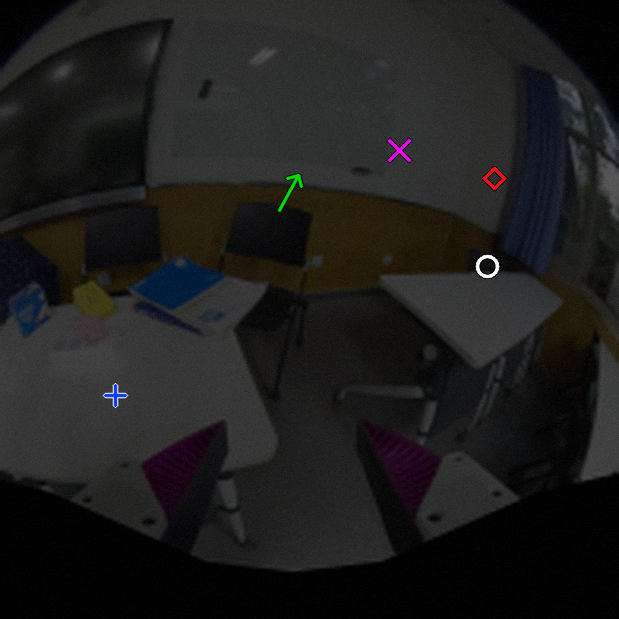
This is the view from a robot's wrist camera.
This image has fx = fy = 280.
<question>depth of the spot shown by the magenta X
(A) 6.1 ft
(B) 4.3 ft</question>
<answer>A</answer>
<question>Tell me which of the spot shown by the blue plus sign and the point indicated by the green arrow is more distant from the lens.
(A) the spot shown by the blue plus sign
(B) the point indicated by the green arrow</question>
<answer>B</answer>
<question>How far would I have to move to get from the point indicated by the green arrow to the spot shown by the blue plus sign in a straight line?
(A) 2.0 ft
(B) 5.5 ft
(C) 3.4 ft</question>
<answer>B</answer>
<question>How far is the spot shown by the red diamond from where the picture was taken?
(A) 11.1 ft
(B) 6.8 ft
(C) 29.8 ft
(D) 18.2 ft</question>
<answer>B</answer>
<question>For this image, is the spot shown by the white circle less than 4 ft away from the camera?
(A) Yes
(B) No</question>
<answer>B</answer>
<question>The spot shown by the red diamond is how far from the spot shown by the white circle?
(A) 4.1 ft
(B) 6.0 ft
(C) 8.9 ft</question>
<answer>A</answer>
